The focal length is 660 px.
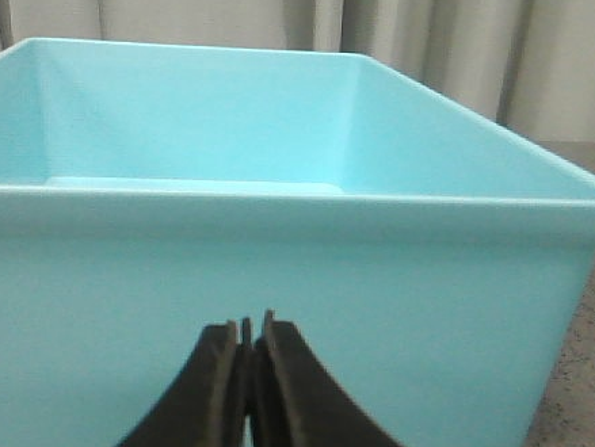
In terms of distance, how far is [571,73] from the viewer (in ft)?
2.330

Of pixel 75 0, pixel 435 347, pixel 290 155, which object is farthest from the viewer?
pixel 75 0

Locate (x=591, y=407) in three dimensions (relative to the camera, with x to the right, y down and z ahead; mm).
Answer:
(119, 75, 284)

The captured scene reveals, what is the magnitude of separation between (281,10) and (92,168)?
27.1 cm

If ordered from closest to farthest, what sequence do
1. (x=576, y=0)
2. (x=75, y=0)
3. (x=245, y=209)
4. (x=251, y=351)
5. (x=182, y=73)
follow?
(x=251, y=351) < (x=245, y=209) < (x=182, y=73) < (x=75, y=0) < (x=576, y=0)

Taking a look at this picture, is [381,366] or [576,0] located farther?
[576,0]

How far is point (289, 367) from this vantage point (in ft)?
0.331

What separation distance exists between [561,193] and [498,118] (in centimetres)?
54.0

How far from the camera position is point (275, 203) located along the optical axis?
0.184 metres

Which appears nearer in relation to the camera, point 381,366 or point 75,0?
point 381,366

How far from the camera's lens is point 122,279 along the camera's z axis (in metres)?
0.189

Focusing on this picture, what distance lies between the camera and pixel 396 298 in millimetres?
204

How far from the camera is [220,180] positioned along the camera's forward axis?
502 mm

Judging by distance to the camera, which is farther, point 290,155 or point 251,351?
point 290,155

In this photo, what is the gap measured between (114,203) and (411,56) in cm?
58.6

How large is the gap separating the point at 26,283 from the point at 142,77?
0.306 metres

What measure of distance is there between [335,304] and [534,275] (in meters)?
0.060

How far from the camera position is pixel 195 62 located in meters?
0.467

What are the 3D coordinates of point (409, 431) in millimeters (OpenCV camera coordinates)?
(38, 70, 229)

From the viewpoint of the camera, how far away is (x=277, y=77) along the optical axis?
0.480 metres

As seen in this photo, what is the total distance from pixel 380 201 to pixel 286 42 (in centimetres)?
51.8

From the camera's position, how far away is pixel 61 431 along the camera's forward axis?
0.693 ft

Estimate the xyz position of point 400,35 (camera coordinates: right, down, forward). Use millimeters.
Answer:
(104, -191, 684)
